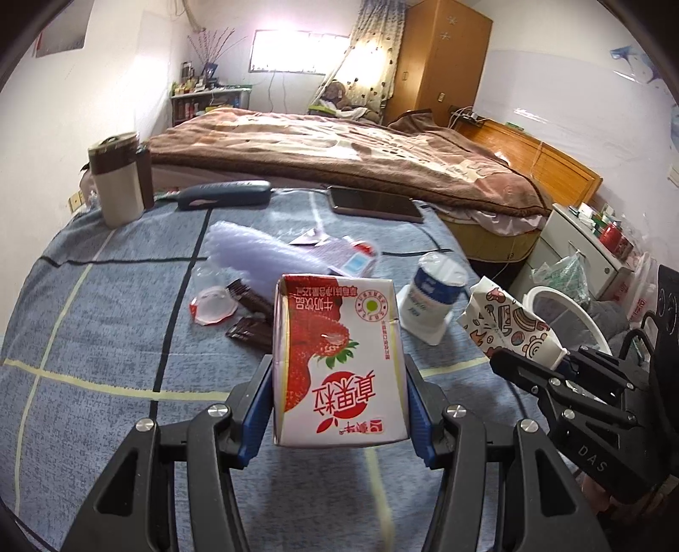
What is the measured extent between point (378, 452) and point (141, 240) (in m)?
0.348

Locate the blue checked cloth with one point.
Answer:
(106,339)

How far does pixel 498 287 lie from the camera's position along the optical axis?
0.491 ft

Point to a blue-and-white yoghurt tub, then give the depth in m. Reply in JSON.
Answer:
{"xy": [433, 293], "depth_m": 0.205}

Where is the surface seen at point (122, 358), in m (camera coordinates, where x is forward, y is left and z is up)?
(0.160, 0.179, -0.055)

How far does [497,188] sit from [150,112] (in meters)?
2.414

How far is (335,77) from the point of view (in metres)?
1.955

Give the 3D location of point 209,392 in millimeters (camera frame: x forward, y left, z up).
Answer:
(163, 91, -72)

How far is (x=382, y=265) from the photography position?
11.84 inches

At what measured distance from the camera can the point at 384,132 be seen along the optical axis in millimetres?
1531

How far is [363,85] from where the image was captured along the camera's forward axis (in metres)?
2.066

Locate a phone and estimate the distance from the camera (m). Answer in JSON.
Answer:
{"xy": [373, 204], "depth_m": 0.405}

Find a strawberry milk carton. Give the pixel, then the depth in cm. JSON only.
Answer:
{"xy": [340, 360], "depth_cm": 9.8}

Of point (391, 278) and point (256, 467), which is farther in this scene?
point (391, 278)

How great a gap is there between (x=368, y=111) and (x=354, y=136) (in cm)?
126.9

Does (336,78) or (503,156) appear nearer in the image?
(503,156)

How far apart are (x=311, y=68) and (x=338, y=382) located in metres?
2.949

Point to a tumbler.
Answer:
(119, 178)

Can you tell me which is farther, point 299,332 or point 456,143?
point 456,143

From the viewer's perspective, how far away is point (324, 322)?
105 mm

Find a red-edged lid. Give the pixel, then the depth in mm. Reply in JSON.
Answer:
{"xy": [212, 306], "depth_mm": 219}

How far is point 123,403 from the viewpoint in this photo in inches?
5.33

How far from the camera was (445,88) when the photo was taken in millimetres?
1537
